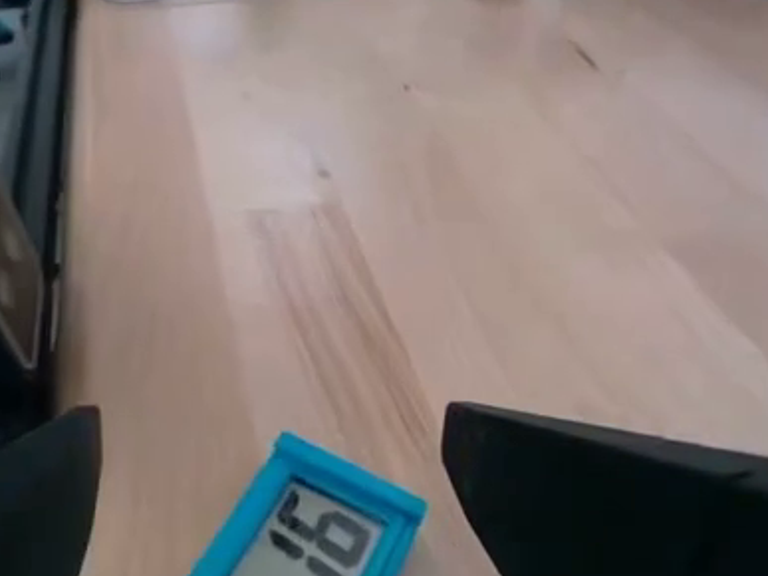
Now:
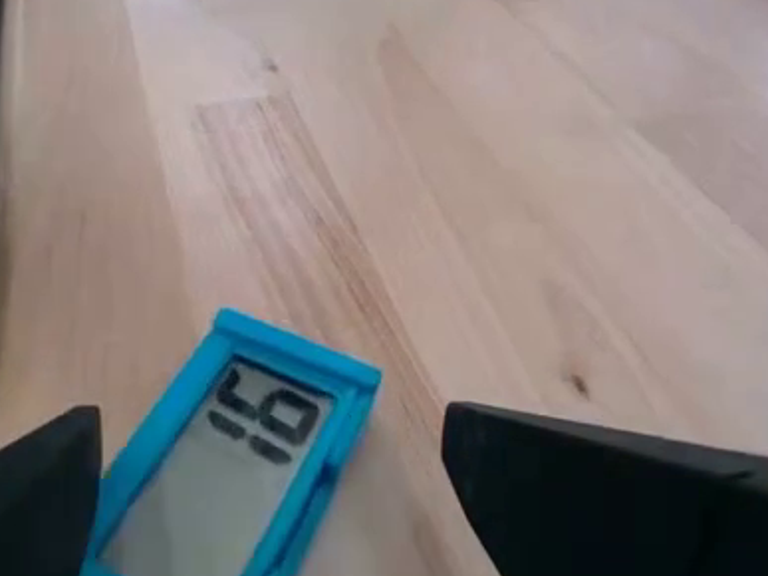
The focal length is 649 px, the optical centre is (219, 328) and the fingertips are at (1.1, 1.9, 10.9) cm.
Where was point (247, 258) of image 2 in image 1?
[300, 369]
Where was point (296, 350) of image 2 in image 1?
[350, 476]
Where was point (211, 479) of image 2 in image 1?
out of view
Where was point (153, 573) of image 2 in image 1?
out of view
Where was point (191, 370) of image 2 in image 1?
[255, 490]
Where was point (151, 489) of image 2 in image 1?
out of view
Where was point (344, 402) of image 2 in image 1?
[393, 529]
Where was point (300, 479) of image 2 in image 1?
out of view
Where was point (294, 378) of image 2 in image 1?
[347, 502]
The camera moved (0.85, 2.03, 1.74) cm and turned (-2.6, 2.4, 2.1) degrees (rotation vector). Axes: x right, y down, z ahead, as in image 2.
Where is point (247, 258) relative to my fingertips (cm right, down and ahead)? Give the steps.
Match in image 1: (300, 369)
Lens distortion: small
Corrected for the turn = (300, 369) rotated by (2.6, -2.4, -2.1) degrees = (273, 337)
Parallax in y = 337 - 258 = 79 px
Pixels from centre = 337 - 328 = 9 px
Depth = (focal length * move down - pixels from centre * move ahead) / parallax = (649 * 2.03 - 9 * 1.74) / 79 = (1317.47 - 15.66) / 79 = 1301.81 / 79 = 16.5 cm
Right of the camera = (x - centre x) * depth / focal length = (247 - 219) * 16.5 / 649 = 0.7 cm
Down from the camera = (y - centre y) * depth / focal length = (258 - 328) * 16.5 / 649 = -1.8 cm
From the fingertips = (right, down, depth) - fingertips = (0.7, -1.8, 16.5) - (1.1, 1.9, 10.9) = (-0.4, -3.7, 5.6) cm
Between the fingers? no
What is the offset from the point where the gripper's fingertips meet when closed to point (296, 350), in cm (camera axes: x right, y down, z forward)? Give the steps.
Match in image 1: (350, 476)
Lens distortion: small
Corrected for the turn = (350, 476) rotated by (2.6, -2.4, -2.1) degrees = (326, 440)
Parallax in y = 440 - 350 = 90 px
Pixels from centre = 440 - 328 = 112 px
Depth = (focal length * move down - pixels from centre * move ahead) / parallax = (649 * 2.03 - 112 * 1.74) / 90 = (1317.47 - 194.88) / 90 = 1122.59 / 90 = 12.5 cm
Right of the camera = (x - centre x) * depth / focal length = (296 - 219) * 12.5 / 649 = 1.5 cm
Down from the camera = (y - centre y) * depth / focal length = (350 - 328) * 12.5 / 649 = 0.4 cm
From the fingertips = (right, down, depth) - fingertips = (1.5, 0.4, 12.5) - (1.1, 1.9, 10.9) = (0.4, -1.5, 1.6) cm
Between the fingers? no
